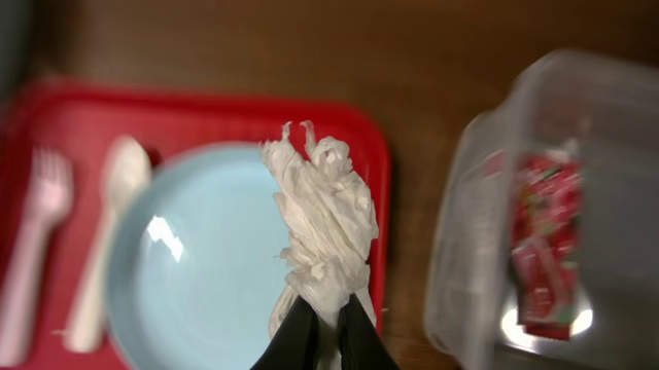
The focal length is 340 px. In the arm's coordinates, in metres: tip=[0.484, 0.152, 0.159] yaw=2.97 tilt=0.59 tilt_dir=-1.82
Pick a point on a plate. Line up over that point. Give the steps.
Plate: at (198, 271)
Going straight down, the gripper lands at: (315, 263)
Offset right in the image ~ -0.087 m
Offset up in the image ~ -0.006 m
Image right, in the arm's axes = (cos(yaw), sin(yaw)) = (cos(2.97), sin(2.97)) = (-0.985, 0.171)
Image up, in the arm's axes = (-sin(yaw), cos(yaw)) = (-0.171, -0.985)
Move = offset right * image right + offset up * image up = -0.087 * (-0.985, 0.171) + (-0.006) * (-0.171, -0.985) = (0.087, -0.009) m
New position = tip + move = (0.484, 0.152) + (0.087, -0.009) = (0.571, 0.143) m
Length of the move = sqrt(0.087**2 + (-0.009)**2) = 0.087 m
Lined up already (within 0.02 m)? 0.087 >= 0.02, so no
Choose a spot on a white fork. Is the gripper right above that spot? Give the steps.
White fork: at (48, 199)
Going straight down, the gripper lands at: (315, 263)
Offset right in the image ~ -0.200 m
Offset up in the image ~ 0.046 m
Image right, in the arm's axes = (cos(yaw), sin(yaw)) = (cos(2.97), sin(2.97)) = (-0.985, 0.171)
Image up, in the arm's axes = (-sin(yaw), cos(yaw)) = (-0.171, -0.985)
Move = offset right * image right + offset up * image up = -0.200 * (-0.985, 0.171) + 0.046 * (-0.171, -0.985) = (0.189, -0.080) m
New position = tip + move = (0.484, 0.152) + (0.189, -0.080) = (0.673, 0.072) m
Length of the move = sqrt(0.189**2 + (-0.080)**2) = 0.205 m
Lined up (within 0.02 m)? 0.205 >= 0.02, so no
